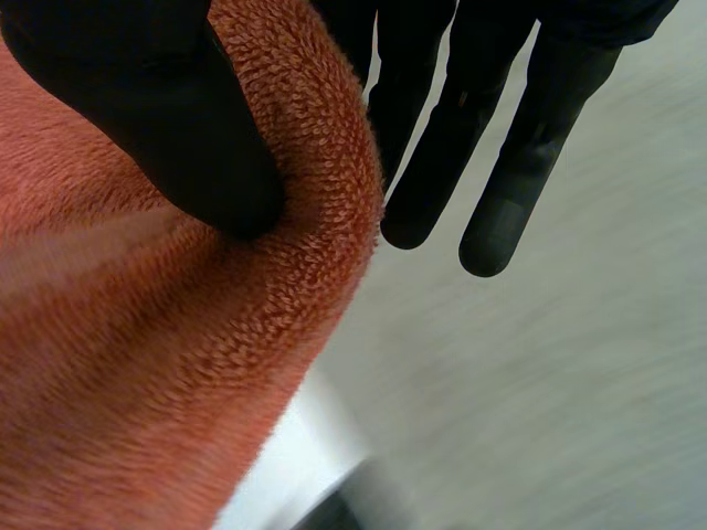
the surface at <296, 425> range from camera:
48.2cm
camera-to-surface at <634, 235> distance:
46.1cm
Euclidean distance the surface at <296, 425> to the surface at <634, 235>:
42.0cm
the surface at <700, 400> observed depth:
43.4cm
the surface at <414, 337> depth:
51.8cm
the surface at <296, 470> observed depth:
43.9cm
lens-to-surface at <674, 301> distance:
44.7cm
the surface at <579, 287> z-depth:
47.4cm
